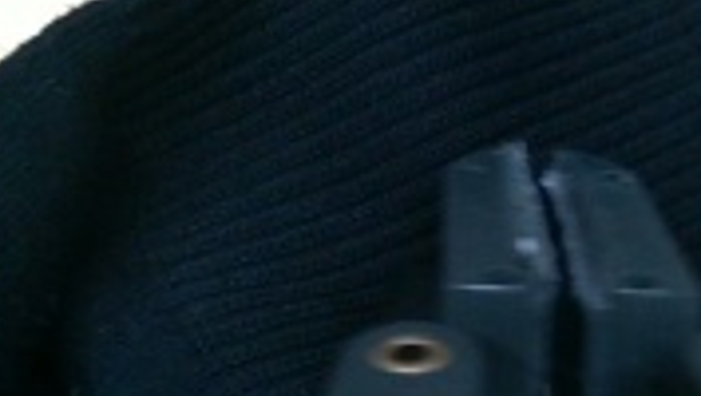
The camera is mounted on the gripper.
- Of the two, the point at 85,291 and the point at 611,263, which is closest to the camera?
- the point at 611,263
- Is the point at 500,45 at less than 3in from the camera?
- no
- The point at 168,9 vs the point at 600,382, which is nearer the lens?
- the point at 600,382
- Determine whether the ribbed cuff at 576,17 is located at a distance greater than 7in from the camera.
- no
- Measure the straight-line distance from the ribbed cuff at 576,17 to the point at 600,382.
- 2.0in
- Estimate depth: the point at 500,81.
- 4.2in
